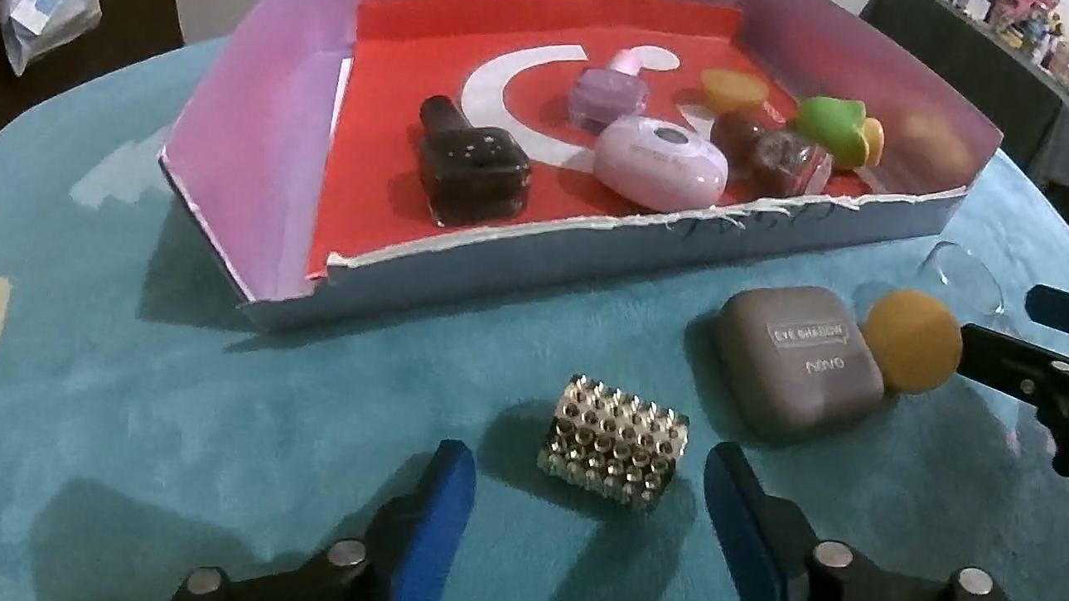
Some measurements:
Query: After flipping this image so top swaps with bottom, is the brown jar at 774,159 on the left or right?
Result: right
Query: Would a stick that only spans the distance from the camera to the green-yellow sponge at 836,126 be long enough to touch the silver studded cylinder at 612,453 from the camera?
Result: yes
Query: If this photo were flipped top-to-bottom, which side of the black nail-polish bottle at 471,167 would the orange sponge puff at 915,341 be on: right or left?
Result: right
Query: If this image were rotated a full 360 degrees, on which side of the silver studded cylinder at 612,453 would the green-yellow sponge at 836,126 be, left or right?
Result: right
